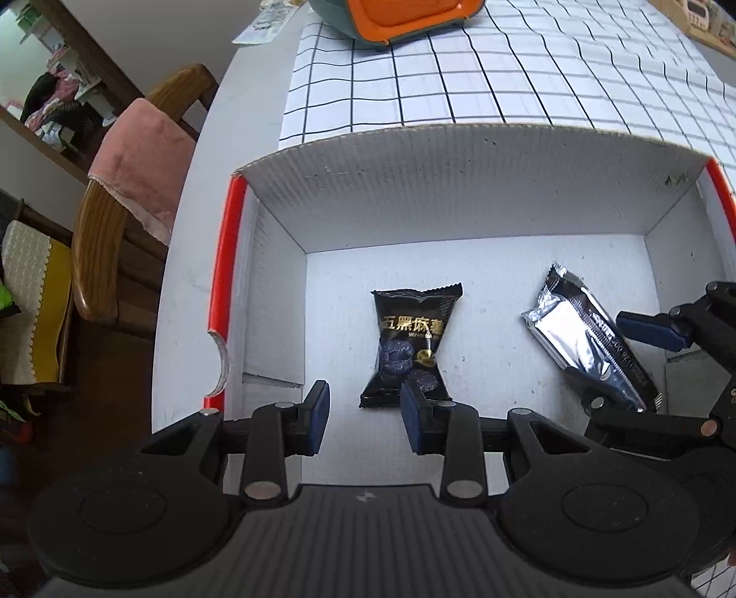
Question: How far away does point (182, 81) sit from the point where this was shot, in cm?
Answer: about 41.1cm

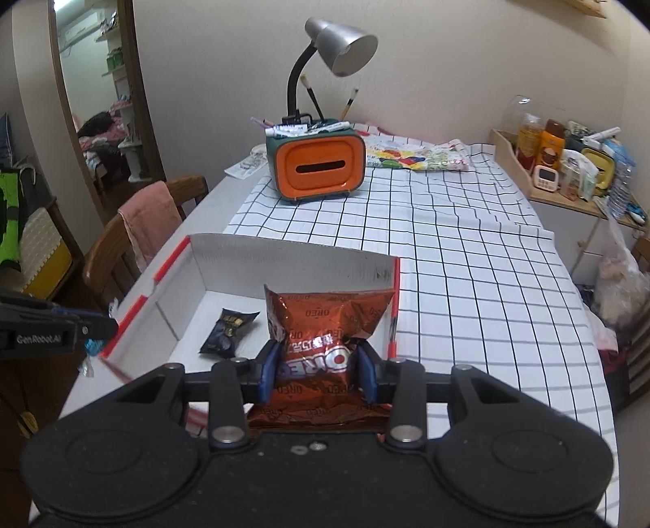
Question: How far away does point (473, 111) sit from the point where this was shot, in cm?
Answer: about 77.6cm

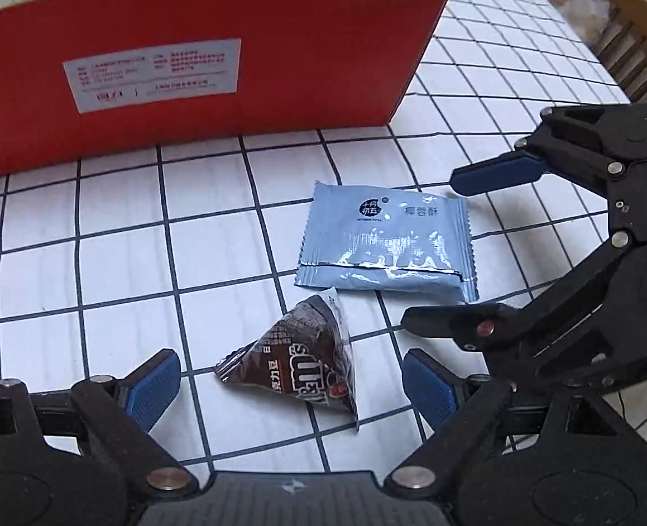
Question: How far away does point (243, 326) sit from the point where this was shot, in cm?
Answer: about 18.4cm

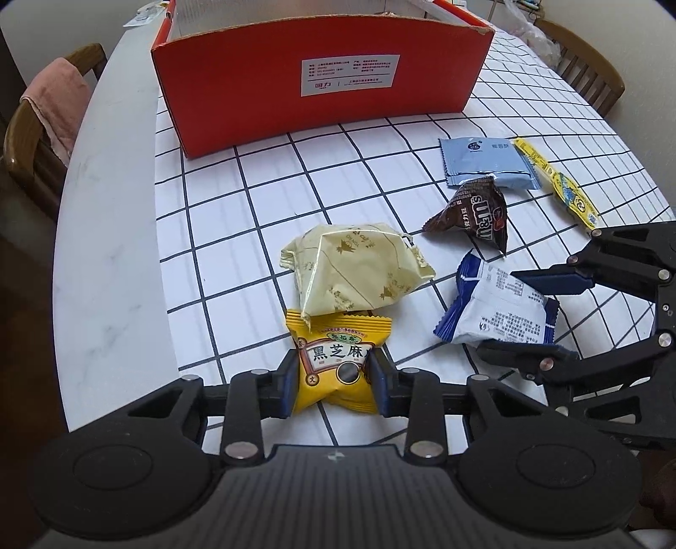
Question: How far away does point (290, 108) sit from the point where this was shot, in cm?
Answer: about 22.5cm

